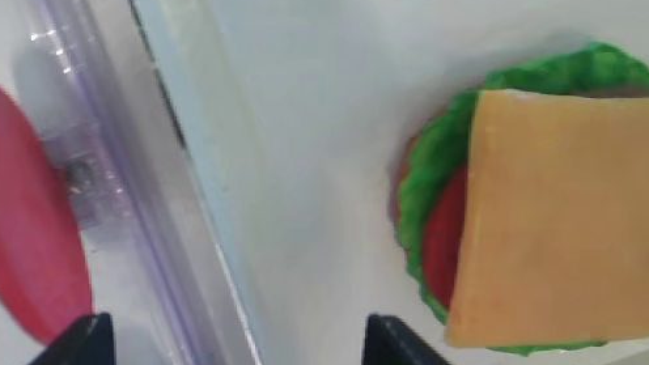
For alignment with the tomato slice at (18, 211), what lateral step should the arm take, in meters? Left 0.054 m
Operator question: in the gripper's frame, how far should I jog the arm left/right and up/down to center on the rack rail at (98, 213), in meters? Left 0.051 m, down 0.024 m
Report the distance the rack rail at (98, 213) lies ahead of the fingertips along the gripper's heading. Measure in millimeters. Roughly 118 mm
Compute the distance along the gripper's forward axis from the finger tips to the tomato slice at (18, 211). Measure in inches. Roughly 1.8 in
